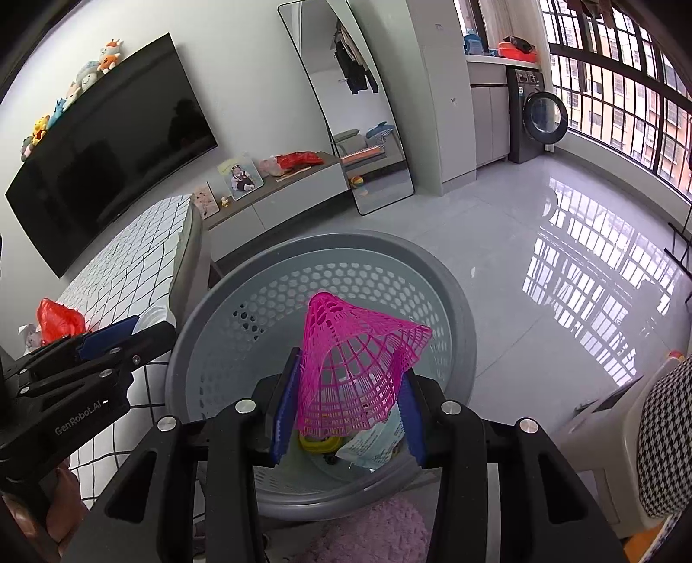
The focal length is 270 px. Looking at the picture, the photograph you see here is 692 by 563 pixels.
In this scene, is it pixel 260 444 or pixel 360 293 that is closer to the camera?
pixel 260 444

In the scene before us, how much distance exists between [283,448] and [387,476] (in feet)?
0.23

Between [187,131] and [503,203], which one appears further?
[503,203]

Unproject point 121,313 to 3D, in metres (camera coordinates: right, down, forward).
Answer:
(-0.297, 0.024, 0.254)

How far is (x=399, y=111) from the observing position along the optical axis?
1.31 m

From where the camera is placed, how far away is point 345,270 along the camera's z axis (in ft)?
0.99

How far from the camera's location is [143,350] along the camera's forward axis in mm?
111

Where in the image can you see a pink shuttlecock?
[358, 368]

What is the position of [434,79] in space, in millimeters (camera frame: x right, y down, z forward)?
(463, -1145, 1009)

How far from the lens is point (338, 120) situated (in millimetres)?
1252

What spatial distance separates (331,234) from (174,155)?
1.39 m

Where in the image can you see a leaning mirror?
(358, 108)

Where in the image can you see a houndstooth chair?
(666,433)

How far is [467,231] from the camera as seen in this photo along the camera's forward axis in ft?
4.16

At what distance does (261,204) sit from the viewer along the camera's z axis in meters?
1.31

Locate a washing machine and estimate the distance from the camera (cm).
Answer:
(536, 121), 136.6 cm

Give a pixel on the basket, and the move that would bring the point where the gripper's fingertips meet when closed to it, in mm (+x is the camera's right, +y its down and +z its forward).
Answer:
(450, 312), offset (72, -24, 50)

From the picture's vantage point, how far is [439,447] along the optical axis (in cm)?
6.4

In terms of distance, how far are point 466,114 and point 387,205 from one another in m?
0.81

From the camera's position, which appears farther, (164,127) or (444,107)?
(444,107)

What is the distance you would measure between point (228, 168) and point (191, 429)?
1.55 metres

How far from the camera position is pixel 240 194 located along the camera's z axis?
4.379ft

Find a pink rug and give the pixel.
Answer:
[368,532]
